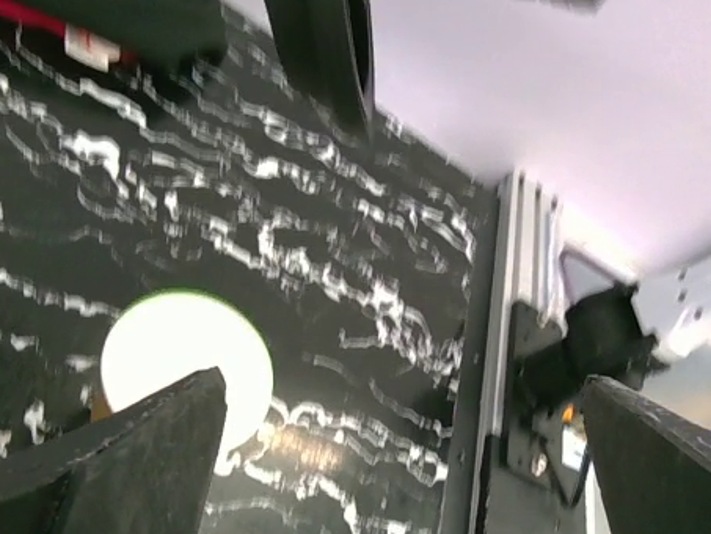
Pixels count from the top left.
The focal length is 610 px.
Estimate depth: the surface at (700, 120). 687 mm
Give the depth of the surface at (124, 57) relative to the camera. 539 mm
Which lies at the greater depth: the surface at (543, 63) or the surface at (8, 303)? The surface at (543, 63)
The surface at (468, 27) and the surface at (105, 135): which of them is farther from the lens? The surface at (468, 27)
